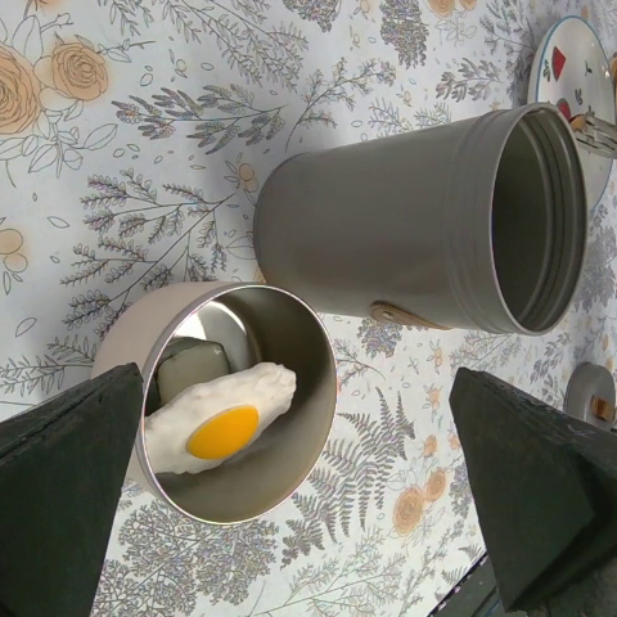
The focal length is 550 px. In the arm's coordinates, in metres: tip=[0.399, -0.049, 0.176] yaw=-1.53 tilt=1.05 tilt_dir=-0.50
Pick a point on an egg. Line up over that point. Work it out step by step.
Egg: at (219, 414)
Going straight down, the gripper lands at: (80, 344)
Gap right in the picture ≈ 0.047 m
Gap up in the picture ≈ -0.033 m
Picture right, in the arm's axes = (cos(yaw), sin(yaw)) = (cos(-1.53), sin(-1.53)) = (0.041, -0.999)
Picture up, in the arm's axes = (-sin(yaw), cos(yaw)) = (0.999, 0.041)
Move = gap right * picture right + gap up * picture up = 0.047 * (0.041, -0.999) + (-0.033) * (0.999, 0.041) = (-0.031, -0.048) m
Target = tip + move = (0.399, -0.049) + (-0.031, -0.048) = (0.368, -0.097) m
Length of the move = sqrt((-0.031)^2 + (-0.048)^2) = 0.057 m
Lined up already (within 0.02 m)? 0.057 >= 0.02, so no
